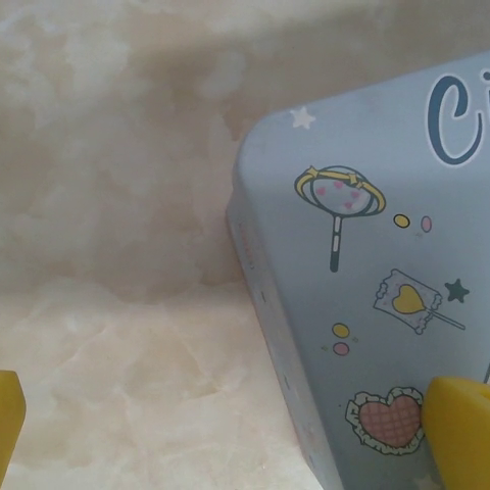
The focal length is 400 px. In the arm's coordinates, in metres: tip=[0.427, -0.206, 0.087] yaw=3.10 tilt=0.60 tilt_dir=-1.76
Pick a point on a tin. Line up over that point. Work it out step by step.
Tin: at (391, 204)
Going straight down, the gripper lands at: (206, 356)
Gap right in the picture ≈ 0.040 m
Gap up in the picture ≈ 0.045 m
Picture right, in the arm's axes = (cos(yaw), sin(yaw)) = (cos(3.10), sin(3.10)) = (-0.999, 0.042)
Picture up, in the arm's axes = (-sin(yaw), cos(yaw)) = (-0.042, -0.999)
Move = gap right × picture right + gap up × picture up = 0.040 × (-0.999, 0.042) + 0.045 × (-0.042, -0.999) = (-0.042, -0.043) m
New position = tip + move = (0.427, -0.206) + (-0.042, -0.043) = (0.385, -0.249) m
Distance to move = √((-0.042)² + (-0.043)²) = 0.060 m
Already lined up (within 0.02 m)? 0.060 ≥ 0.02, so no
